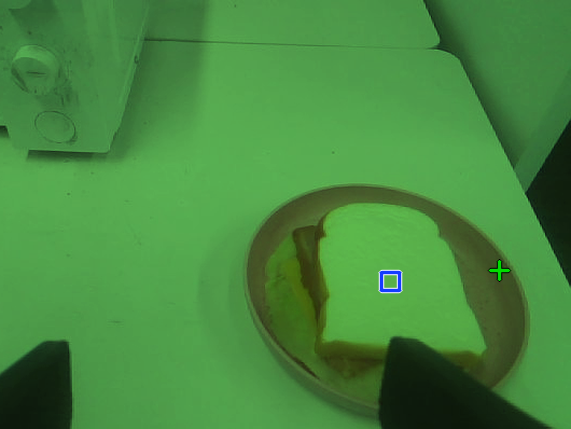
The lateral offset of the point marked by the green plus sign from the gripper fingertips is 21.8 cm right.
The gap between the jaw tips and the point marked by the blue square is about 28.8 cm.
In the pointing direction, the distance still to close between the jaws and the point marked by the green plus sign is 27.9 cm.
